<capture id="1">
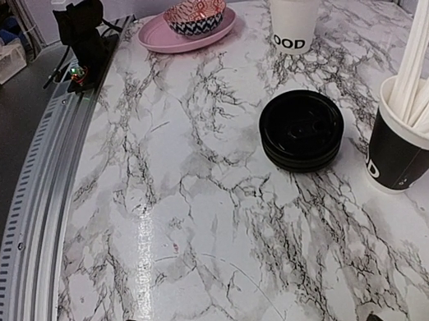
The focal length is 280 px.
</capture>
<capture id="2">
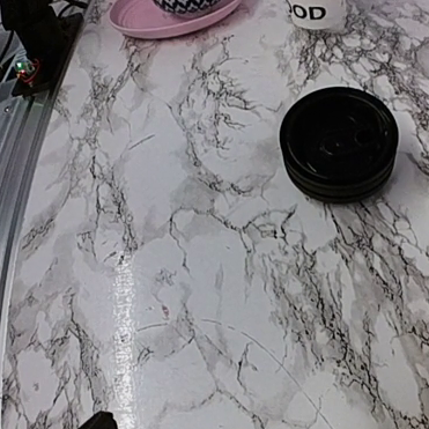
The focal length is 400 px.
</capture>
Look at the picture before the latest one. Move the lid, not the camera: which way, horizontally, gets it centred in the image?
left
